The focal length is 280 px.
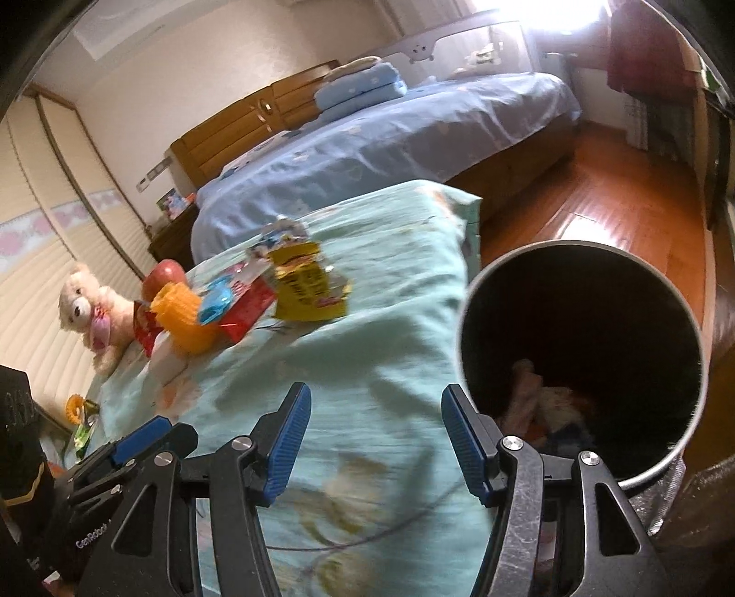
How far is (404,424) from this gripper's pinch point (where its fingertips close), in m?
0.02

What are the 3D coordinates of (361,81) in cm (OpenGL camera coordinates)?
(-6.5, 131.9, -118.9)

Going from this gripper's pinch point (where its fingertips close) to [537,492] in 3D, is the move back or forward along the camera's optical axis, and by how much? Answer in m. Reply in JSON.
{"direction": "back", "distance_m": 0.076}

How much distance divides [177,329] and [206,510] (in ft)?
0.59

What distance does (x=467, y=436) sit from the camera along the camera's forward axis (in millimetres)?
84

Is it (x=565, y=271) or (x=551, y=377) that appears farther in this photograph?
(x=551, y=377)

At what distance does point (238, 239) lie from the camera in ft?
1.60

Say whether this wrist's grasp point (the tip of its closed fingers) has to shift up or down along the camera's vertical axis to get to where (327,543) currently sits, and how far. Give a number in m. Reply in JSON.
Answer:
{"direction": "down", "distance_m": 0.075}

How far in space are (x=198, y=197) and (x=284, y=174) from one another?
1545 mm

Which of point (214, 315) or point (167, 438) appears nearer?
point (167, 438)

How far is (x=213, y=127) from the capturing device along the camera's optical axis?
1.68m

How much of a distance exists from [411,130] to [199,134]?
2113 millimetres

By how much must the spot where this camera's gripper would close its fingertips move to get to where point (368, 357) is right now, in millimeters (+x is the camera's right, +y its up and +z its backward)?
(-4, 11, -42)

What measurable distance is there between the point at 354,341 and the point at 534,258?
164 millimetres

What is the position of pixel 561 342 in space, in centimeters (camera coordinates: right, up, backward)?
(19.1, -2.7, -24.1)

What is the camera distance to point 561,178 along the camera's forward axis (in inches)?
40.14

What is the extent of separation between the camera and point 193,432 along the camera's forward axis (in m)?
0.13

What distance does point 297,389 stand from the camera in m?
0.11

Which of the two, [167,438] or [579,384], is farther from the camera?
[579,384]

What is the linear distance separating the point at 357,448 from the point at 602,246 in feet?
0.81

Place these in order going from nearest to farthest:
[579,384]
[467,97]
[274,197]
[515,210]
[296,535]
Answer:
[296,535] → [579,384] → [274,197] → [467,97] → [515,210]

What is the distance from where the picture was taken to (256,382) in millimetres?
196

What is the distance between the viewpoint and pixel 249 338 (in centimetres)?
24.1

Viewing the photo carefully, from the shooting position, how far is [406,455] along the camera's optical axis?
12.1 cm

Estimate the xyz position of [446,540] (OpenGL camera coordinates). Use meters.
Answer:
(0.031, -0.095, -0.089)

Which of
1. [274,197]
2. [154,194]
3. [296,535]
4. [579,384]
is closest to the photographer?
[296,535]

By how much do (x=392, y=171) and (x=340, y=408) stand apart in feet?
1.92
